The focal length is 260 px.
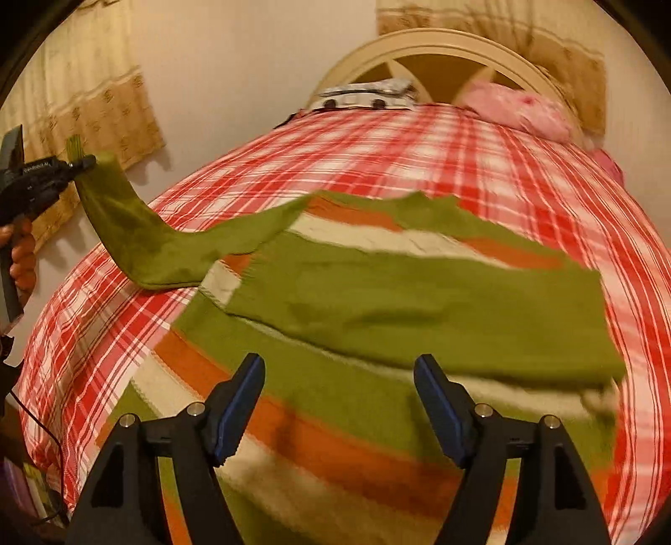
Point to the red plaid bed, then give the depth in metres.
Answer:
(378, 155), 0.504 metres

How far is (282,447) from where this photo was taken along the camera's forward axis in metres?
0.139

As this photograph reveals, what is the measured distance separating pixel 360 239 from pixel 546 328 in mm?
207

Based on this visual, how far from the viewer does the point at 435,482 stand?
10.7 cm

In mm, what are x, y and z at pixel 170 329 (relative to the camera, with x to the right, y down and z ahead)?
(-171, 41, 220)

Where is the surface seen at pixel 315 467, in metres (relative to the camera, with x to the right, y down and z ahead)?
(-0.013, 0.107, 0.127)

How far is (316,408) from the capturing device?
0.511 ft

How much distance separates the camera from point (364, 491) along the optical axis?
0.369ft

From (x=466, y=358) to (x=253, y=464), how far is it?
155mm

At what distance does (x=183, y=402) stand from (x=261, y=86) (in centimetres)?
234.9

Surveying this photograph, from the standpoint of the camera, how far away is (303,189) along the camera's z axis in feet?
1.338

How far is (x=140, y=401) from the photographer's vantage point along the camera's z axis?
16.6 centimetres

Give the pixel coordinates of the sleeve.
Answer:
[139,239]

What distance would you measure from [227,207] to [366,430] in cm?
43.0

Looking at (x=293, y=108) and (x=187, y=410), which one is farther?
(x=293, y=108)

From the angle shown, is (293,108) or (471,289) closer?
(471,289)

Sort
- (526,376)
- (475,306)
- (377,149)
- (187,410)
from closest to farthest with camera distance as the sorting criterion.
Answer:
(187,410)
(526,376)
(475,306)
(377,149)

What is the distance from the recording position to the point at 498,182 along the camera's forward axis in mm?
371

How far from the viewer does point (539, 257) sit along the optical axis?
0.226 meters
